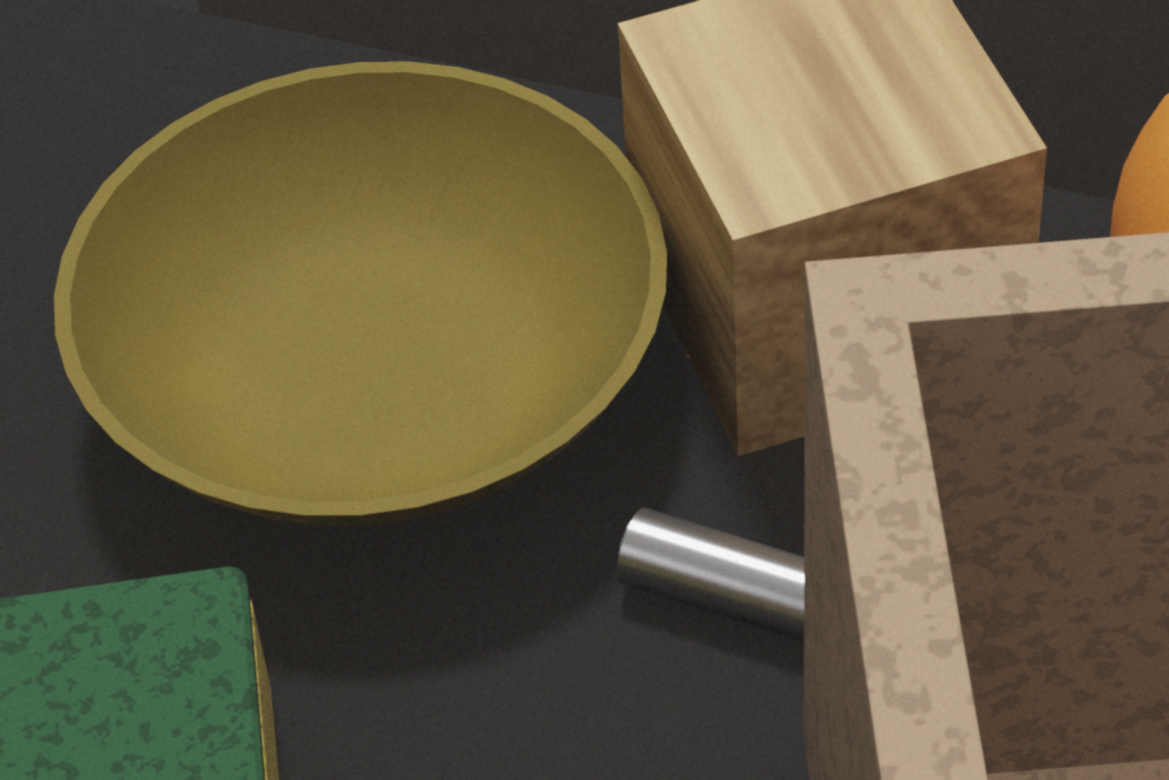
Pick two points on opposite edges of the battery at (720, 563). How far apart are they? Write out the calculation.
Physical span ≈ 1.4 cm
Edge pixels: (706, 610), (730, 534)
Span in pixels = sqrt((730 - 706)^2 + (610 - 534)^2) = 80 px
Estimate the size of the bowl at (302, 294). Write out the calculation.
Physical span ≈ 11.3 cm
Edge pixels: (54, 294), (664, 294)
Span in pixels = 664 - 54 = 610 px
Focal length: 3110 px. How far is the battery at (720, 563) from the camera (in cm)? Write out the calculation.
Depth = focal length * physical span / span in pixels = 3110 * 1.4 / 80 = 54.4 cm
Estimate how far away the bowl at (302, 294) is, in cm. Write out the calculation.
Depth = focal length * physical span / span in pixels = 3110 * 11.3 / 610 = 57.6 cm
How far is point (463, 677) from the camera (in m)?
0.55
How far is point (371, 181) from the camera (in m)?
0.61
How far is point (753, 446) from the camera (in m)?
0.58
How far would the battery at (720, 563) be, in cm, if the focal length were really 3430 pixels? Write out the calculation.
Depth = focal length * physical span / span in pixels = 3430 * 1.4 / 80 = 60.0 cm
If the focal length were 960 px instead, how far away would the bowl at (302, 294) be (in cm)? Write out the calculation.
Depth = focal length * physical span / span in pixels = 960 * 11.3 / 610 = 17.8 cm
